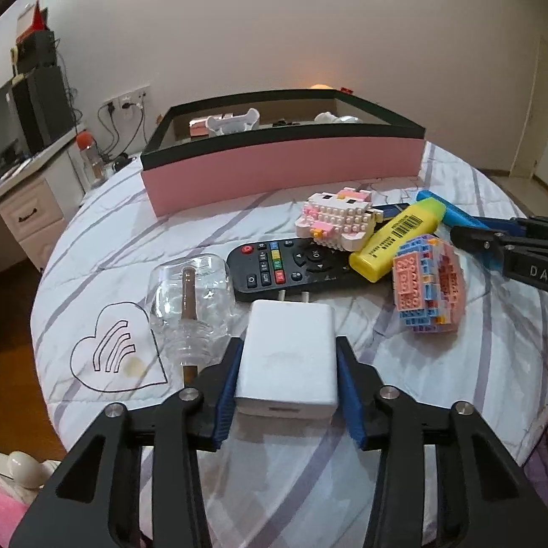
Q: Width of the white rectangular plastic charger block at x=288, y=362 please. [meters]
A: I'd estimate 0.038 meters.
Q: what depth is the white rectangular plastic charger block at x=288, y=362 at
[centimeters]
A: Depth: 9.9 centimeters.
